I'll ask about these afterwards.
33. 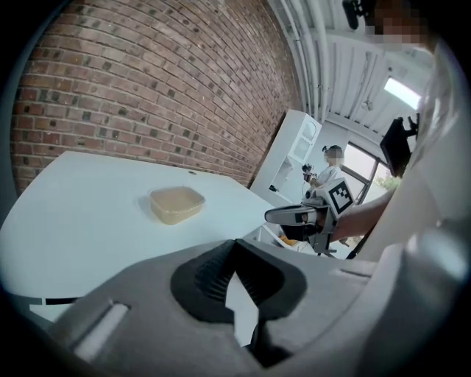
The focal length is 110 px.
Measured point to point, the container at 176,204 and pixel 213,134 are sixty-three centimetres apart.
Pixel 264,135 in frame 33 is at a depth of one hundred thirty-two centimetres.
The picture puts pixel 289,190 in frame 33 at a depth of two hundred fourteen centimetres.
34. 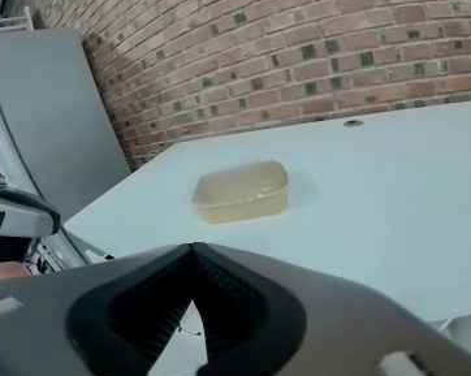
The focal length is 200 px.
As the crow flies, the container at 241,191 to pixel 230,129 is forty-four centimetres.
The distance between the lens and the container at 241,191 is forty-one centimetres.
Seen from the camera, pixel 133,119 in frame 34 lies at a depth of ninety centimetres.
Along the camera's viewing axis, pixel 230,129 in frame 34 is seventy-seven centimetres out.
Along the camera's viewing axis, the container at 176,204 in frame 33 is thirty-five centimetres out.
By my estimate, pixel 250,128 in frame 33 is one hundred six centimetres from the camera.
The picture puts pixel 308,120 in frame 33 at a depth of one hundred nineteen centimetres.
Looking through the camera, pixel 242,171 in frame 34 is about forty centimetres away.
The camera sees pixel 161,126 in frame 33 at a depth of fifty centimetres.
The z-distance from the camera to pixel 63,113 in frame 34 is sixty-three centimetres.
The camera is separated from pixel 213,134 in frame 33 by seventy-nine centimetres.
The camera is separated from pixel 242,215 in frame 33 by fifty-one centimetres.
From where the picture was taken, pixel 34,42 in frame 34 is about forty-three centimetres away.
